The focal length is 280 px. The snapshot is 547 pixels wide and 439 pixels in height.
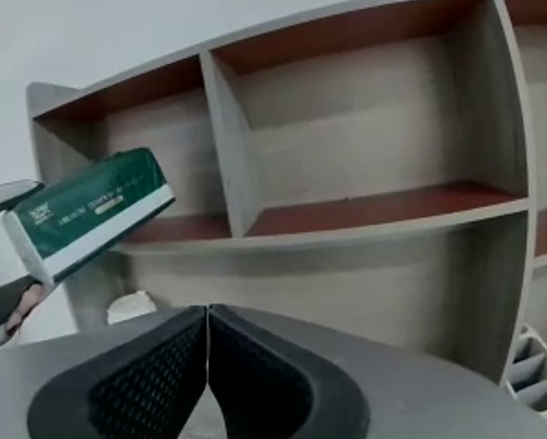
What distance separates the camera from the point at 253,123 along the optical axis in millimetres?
393

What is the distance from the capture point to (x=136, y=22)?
362 mm

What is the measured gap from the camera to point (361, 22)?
25.4cm

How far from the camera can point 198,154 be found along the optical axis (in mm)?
423

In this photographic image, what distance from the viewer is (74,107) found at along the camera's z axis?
1.046ft

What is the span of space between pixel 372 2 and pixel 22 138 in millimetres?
744

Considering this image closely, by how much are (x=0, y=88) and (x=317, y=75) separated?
2.559 ft

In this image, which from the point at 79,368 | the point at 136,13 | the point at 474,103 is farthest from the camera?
the point at 136,13

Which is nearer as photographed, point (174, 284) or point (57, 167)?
point (57, 167)

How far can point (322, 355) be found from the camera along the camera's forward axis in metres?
0.079

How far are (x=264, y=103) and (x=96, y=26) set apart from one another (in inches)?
14.66

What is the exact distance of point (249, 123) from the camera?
0.385 metres

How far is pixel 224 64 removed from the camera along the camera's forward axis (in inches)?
11.75

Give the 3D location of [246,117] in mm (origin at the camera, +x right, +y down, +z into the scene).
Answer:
(-36, -143, 371)

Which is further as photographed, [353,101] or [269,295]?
[269,295]

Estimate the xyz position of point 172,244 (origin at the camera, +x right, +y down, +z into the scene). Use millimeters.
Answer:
(-124, 34, 333)

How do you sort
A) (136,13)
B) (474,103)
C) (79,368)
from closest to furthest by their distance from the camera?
(79,368), (474,103), (136,13)

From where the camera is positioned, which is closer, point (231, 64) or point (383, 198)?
point (231, 64)

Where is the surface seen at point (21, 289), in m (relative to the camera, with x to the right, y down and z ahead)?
(-0.215, 0.073, 0.184)

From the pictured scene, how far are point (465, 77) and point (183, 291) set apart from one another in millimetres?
556

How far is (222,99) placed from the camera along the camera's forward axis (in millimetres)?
287

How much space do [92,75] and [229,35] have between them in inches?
13.48

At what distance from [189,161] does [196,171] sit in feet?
0.065
